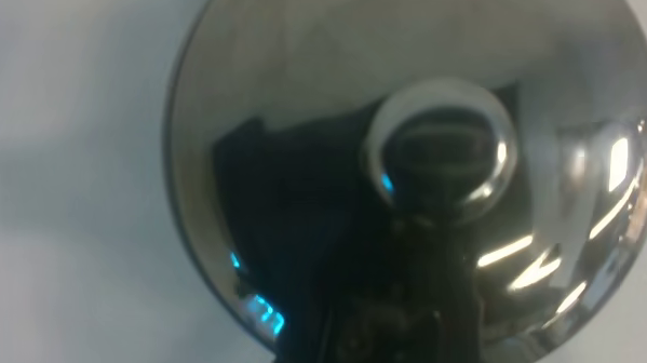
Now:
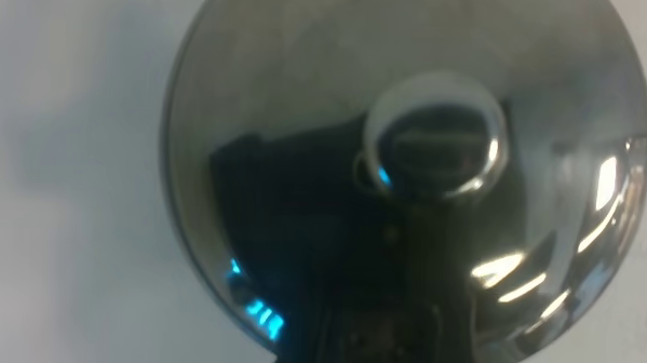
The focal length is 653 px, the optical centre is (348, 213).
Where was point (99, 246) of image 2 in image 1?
[58, 229]
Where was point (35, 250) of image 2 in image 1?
out of view
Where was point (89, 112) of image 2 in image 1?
[40, 72]
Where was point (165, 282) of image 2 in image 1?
[136, 270]
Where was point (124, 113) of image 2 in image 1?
[81, 72]
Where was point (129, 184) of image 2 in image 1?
[89, 155]
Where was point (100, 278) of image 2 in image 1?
[61, 266]
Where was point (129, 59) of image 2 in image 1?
[84, 7]
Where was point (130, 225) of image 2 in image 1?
[92, 203]
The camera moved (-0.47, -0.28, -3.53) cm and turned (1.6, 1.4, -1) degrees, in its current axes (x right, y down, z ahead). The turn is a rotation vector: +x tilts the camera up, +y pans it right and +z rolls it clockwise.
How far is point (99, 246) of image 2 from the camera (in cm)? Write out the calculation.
In image 1: (58, 229)
Lens distortion: small
With the camera's turn undone = (58, 229) rotated by (-1.6, -1.4, 1) degrees = (38, 242)
Shift in x = 38 − 99 = -61 px
Pixels from centre = 38 − 348 = -310 px
Depth = (focal length × move right − pixels from centre × move ahead) ÷ shift = (653 × (-0.47) − (-310) × (-3.53)) ÷ (-61) = (-306.91 − 1094.3) ÷ (-61) = -1401.21 ÷ (-61) = 23.0 cm
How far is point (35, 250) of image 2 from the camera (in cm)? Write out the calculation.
In image 1: out of view, so can't triangulate
Depth by eye ≈ 23.0 cm
